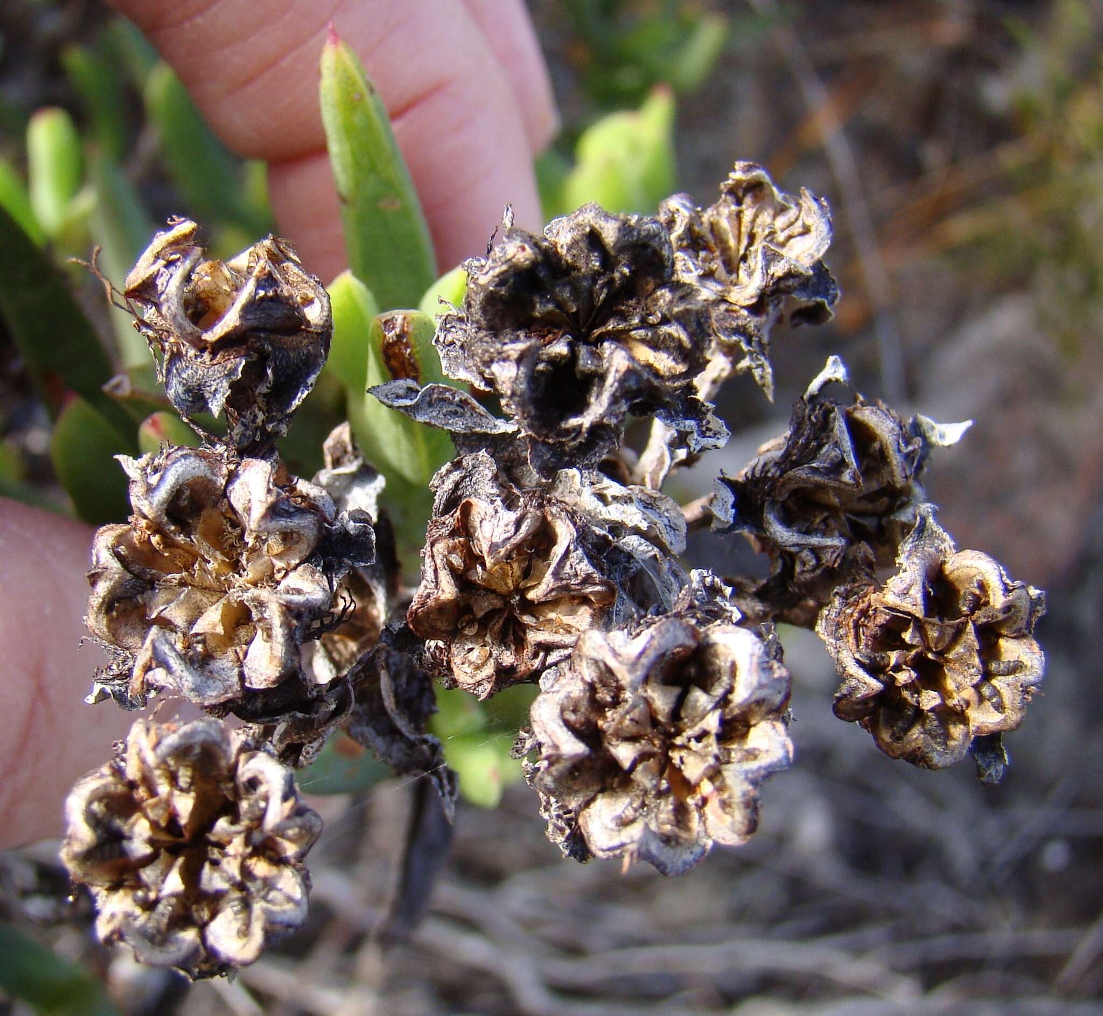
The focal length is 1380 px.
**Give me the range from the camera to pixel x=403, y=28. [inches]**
Around 4.2 inches.

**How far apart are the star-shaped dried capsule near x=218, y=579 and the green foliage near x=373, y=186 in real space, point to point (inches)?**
Around 1.2 inches.

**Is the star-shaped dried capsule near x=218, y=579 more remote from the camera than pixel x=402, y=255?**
No.

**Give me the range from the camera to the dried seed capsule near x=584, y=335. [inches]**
Around 2.7 inches.

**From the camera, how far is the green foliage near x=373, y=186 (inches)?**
Around 3.4 inches.

